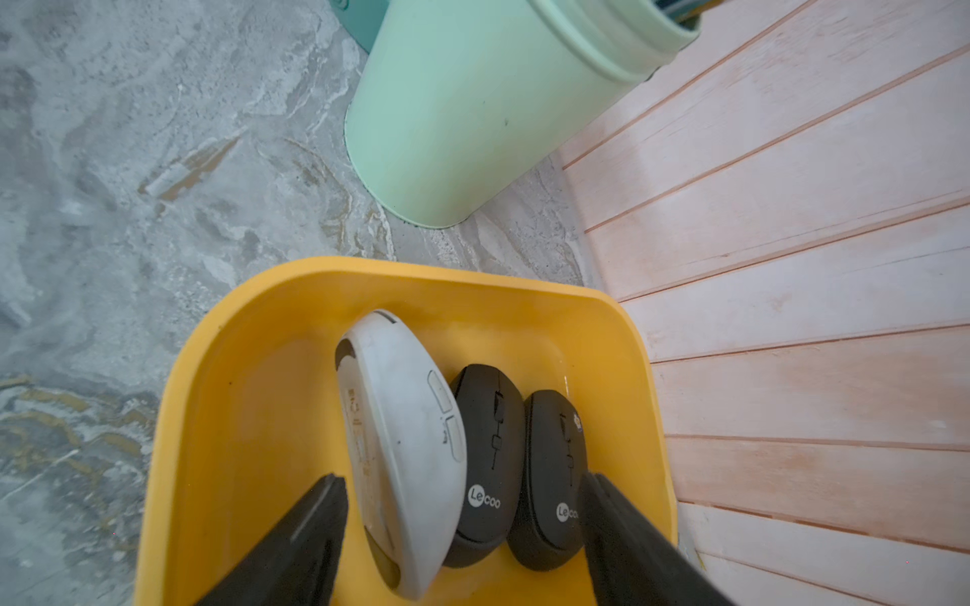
> Sideways and up-down adjustment to point the claw at the yellow storage box at (210, 399)?
a: 89 millimeters left, 6 millimeters up b: 89 millimeters right, 6 millimeters up
a
> Sideways adjustment for the white mouse at (399, 446)?
a: 25 millimeters left b: 25 millimeters right
a
